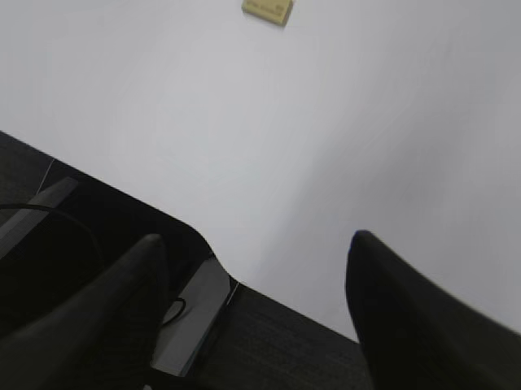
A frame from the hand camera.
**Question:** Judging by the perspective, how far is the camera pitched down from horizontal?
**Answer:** approx. 80 deg

